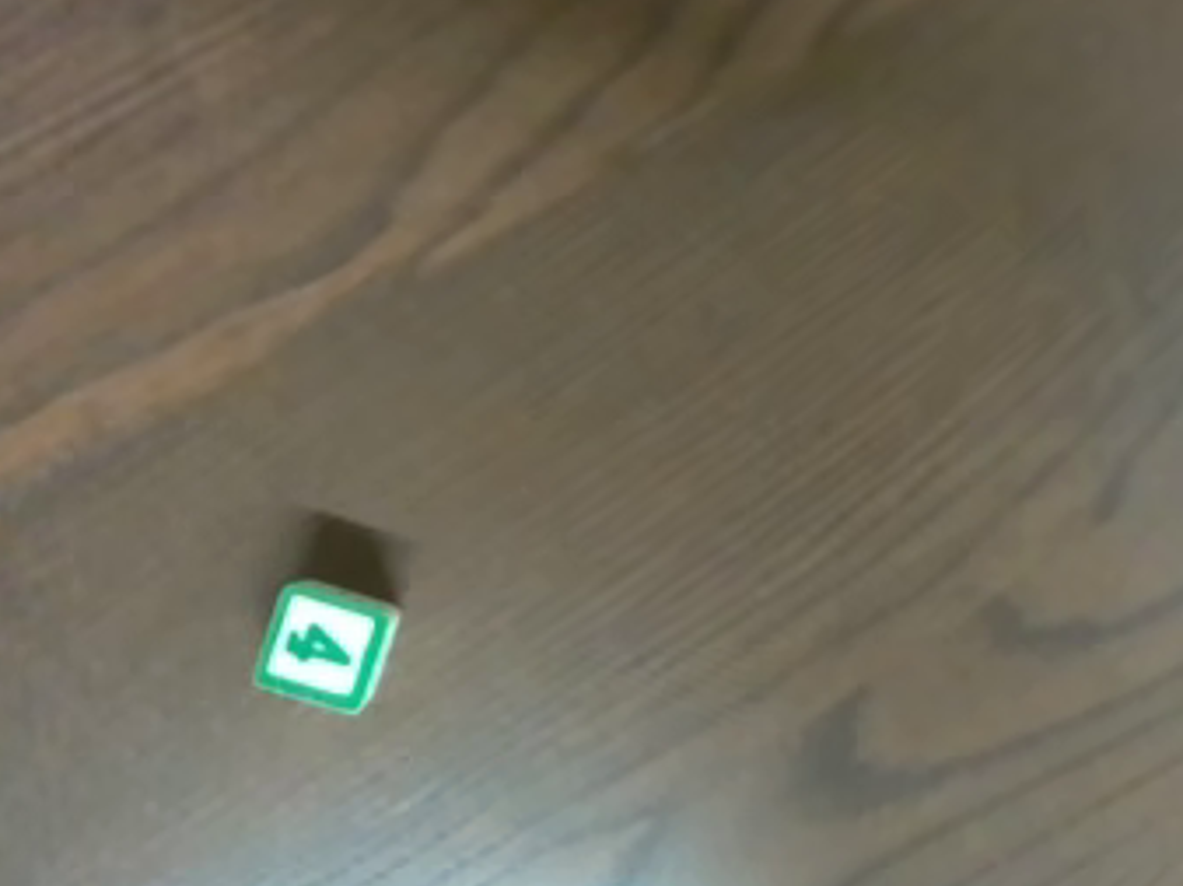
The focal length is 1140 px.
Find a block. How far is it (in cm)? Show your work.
Location: (330, 639)
Edge pixels: (271, 630), (382, 663)
Apparent size = √((382 − 271)² + (663 − 630)²) = 116 px
True size ≈ 3.0 cm
Depth = focal length × true size ÷ apparent size = 1140 × 3.0 ÷ 116 = 29.5 cm
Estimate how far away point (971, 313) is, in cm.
37.2
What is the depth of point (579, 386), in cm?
34.8
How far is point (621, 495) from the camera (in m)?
0.35
